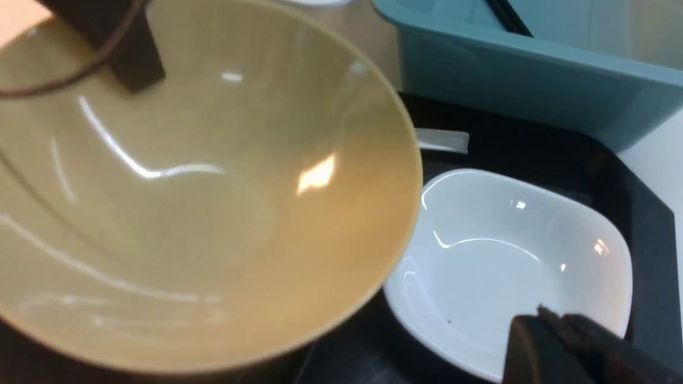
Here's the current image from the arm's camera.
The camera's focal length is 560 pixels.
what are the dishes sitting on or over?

a black surface

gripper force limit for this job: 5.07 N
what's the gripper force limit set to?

the gripper force limit is 5.07 N.

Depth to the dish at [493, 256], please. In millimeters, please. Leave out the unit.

342

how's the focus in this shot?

a bit soft and blurry

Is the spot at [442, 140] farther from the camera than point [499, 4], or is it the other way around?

point [499, 4]

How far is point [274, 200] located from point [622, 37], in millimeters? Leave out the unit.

360

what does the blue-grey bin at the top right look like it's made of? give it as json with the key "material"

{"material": "plastic"}

